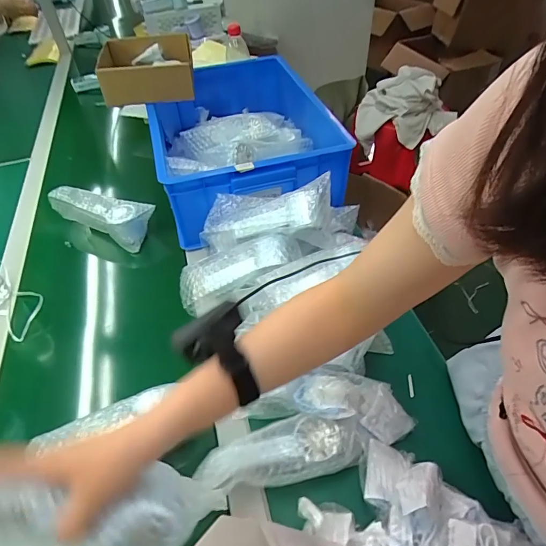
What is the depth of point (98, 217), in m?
0.747
